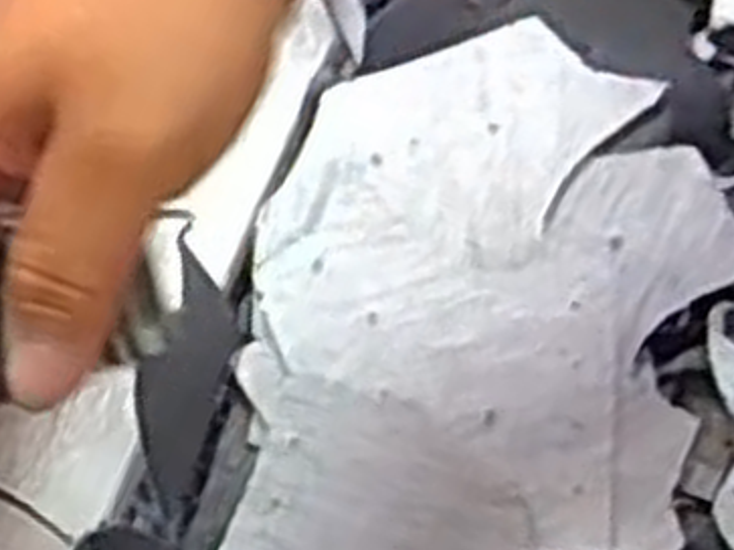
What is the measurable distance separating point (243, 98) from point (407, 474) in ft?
0.644

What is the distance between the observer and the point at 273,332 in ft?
1.696

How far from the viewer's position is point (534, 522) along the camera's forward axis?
0.481 m

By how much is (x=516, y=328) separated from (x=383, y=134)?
80 millimetres

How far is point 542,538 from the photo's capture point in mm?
478

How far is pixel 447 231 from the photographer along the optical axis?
53.4 cm

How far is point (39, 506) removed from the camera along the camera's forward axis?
1.495 feet

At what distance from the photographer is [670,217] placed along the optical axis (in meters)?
0.533

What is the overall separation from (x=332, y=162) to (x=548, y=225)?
71mm

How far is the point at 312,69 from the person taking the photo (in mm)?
544

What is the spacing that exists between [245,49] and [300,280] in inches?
7.95

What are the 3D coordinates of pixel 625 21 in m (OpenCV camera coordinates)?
(0.083, -0.083, 0.564)

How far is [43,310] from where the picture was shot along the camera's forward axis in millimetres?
321

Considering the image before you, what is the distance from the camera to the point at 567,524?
0.481m

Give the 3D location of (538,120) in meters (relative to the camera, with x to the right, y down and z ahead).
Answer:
(0.053, -0.049, 0.544)

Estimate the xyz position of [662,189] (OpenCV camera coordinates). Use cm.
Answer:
(9.0, -2.6, 53.5)
